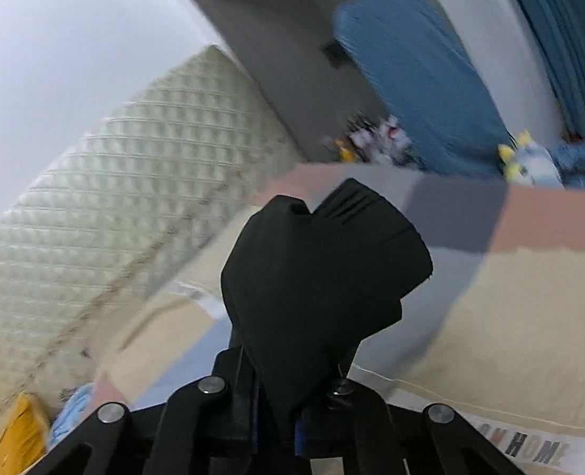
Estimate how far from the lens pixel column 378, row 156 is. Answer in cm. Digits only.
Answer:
96.6
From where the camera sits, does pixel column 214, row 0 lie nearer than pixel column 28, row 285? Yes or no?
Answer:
no
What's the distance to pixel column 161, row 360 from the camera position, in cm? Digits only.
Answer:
49.0
